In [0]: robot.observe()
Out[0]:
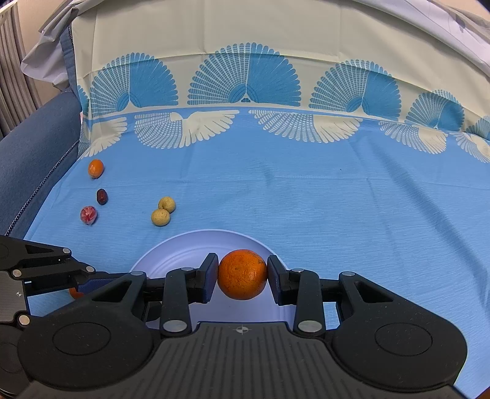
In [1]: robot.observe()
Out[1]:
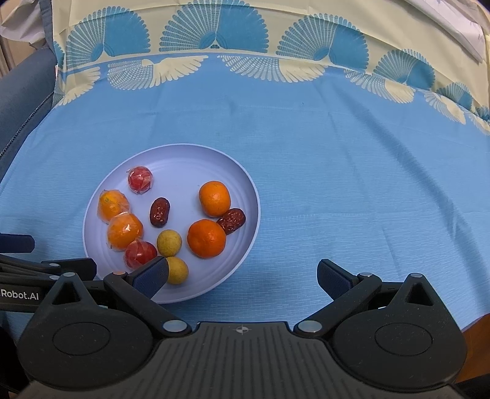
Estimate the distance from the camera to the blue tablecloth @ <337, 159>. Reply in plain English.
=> The distance between the lens and the blue tablecloth @ <337, 159> is 31.8 cm.
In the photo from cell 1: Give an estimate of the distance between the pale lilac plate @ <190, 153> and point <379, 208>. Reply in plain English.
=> The pale lilac plate @ <190, 153> and point <379, 208> sit about 26.1 cm from each other.
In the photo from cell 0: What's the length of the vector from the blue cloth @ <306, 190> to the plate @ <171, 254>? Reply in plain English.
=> The straight-line distance between the blue cloth @ <306, 190> and the plate @ <171, 254> is 22.5 cm.
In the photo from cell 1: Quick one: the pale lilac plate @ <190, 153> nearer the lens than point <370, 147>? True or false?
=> True
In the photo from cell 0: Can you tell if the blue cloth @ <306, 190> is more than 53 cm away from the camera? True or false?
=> False
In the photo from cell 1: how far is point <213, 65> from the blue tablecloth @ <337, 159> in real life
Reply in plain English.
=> From the blue tablecloth @ <337, 159> to point <213, 65> it is 37.6 cm.
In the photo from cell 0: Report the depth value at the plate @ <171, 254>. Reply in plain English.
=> The estimated depth of the plate @ <171, 254> from the camera is 27.8 cm.
